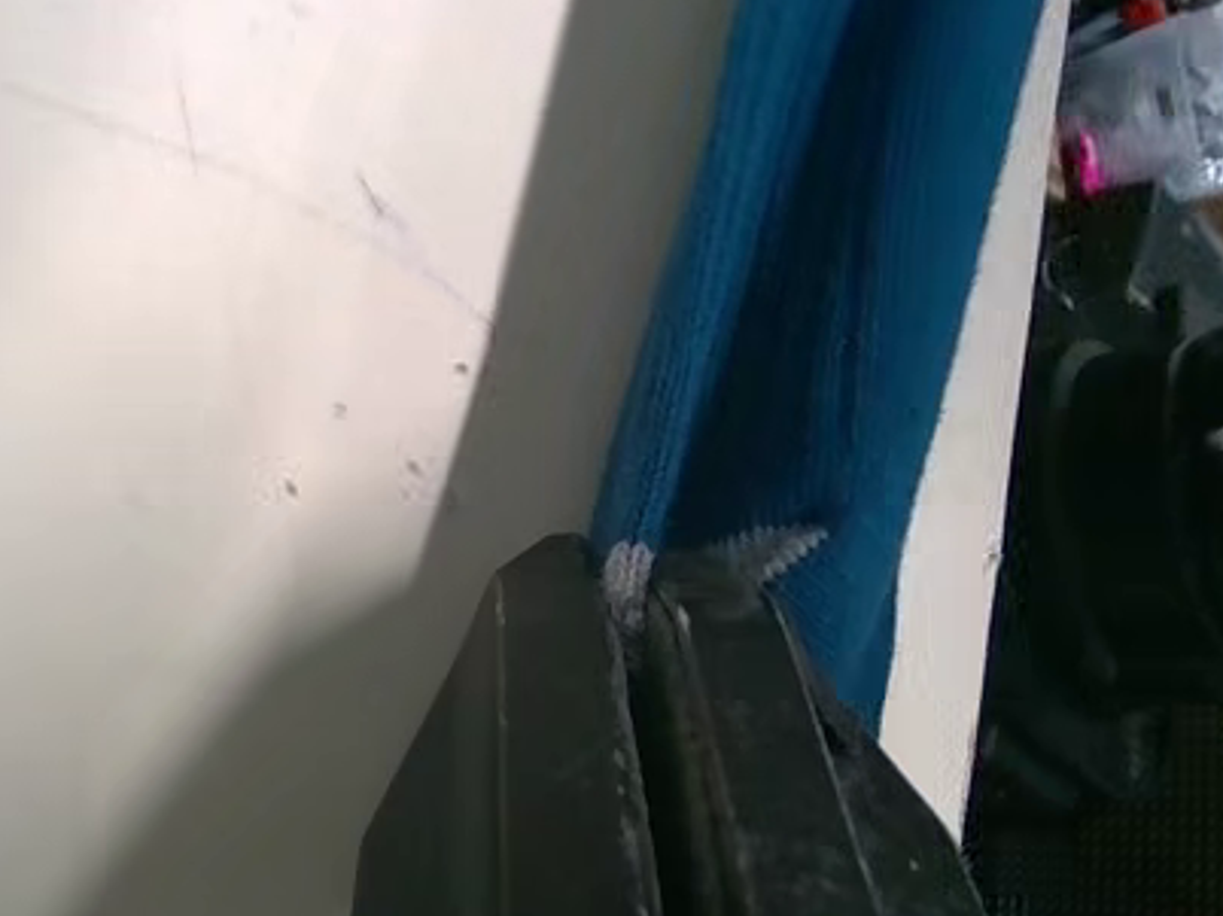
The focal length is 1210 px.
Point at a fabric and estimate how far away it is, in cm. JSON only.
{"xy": [777, 424], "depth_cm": 10.4}
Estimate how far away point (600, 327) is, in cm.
10.6
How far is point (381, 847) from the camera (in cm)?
6.8
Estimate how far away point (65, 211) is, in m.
0.08
